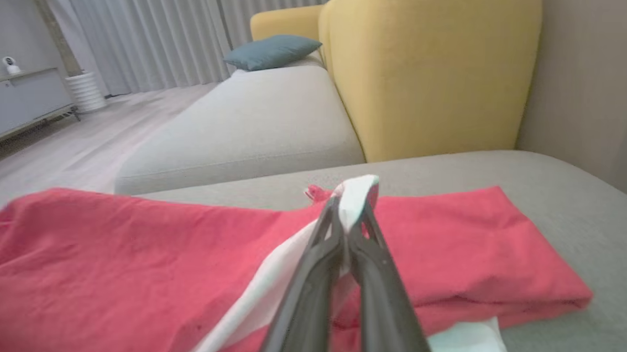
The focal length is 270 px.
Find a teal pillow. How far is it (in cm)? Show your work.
Location: (273, 52)
Endpoints: (231, 64), (316, 40)
Size in pixels = sqrt((316 - 231)^2 + (64 - 40)^2) = 88 px
Physical size: about 53.2 cm
Depth = focal length * physical size / size in pixels = 270 * 53.2 / 88 = 163.2 cm
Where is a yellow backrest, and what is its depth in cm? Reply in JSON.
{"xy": [430, 27], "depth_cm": 43.1}
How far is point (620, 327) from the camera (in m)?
0.180
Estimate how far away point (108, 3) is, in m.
2.908
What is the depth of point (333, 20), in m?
1.116
